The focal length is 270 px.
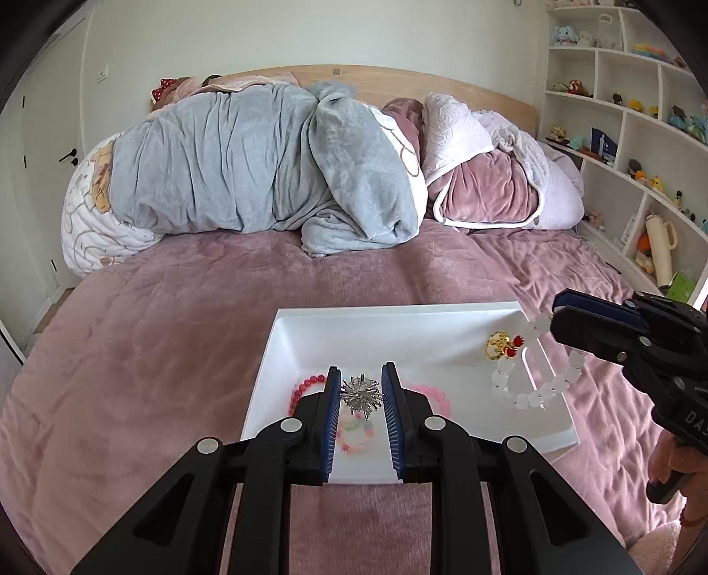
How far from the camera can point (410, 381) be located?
13.27 inches

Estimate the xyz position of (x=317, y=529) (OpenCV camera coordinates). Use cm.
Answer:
(-3.9, 22.3, 20.1)

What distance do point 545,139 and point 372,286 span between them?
4.442 feet

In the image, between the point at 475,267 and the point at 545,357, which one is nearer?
the point at 545,357

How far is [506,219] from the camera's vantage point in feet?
2.366

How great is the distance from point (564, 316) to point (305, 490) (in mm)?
278

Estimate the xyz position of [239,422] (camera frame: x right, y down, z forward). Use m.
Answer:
(-0.146, 0.145, 0.293)

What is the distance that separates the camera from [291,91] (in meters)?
0.559

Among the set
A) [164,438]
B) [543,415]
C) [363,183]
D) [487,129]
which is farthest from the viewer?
[487,129]

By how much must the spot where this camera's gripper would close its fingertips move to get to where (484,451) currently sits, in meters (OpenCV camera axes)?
(0.040, 0.011, -0.060)

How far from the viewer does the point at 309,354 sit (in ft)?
1.110

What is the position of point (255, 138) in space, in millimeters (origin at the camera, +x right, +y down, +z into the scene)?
(-247, -411, 542)

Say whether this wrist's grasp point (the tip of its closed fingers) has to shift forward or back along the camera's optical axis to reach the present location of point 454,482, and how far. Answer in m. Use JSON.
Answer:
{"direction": "back", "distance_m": 0.076}

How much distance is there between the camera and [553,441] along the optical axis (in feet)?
0.524

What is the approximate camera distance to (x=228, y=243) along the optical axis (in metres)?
0.645

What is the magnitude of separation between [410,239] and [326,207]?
0.200 meters

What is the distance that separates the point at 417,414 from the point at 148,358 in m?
0.460

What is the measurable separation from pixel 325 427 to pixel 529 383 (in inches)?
10.71

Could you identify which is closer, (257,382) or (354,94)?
(257,382)

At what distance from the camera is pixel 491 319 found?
0.960 feet

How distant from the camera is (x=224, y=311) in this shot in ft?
1.481

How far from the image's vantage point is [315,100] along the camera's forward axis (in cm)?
56.0

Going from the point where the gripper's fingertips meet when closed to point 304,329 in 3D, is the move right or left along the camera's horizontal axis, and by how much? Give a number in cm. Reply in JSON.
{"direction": "left", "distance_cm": 6.0}

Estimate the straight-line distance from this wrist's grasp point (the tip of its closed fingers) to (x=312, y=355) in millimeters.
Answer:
219

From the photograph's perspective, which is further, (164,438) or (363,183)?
(363,183)

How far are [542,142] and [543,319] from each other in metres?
1.447

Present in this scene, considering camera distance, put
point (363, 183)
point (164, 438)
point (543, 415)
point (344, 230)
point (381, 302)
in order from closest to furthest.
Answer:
point (543, 415) → point (164, 438) → point (381, 302) → point (363, 183) → point (344, 230)
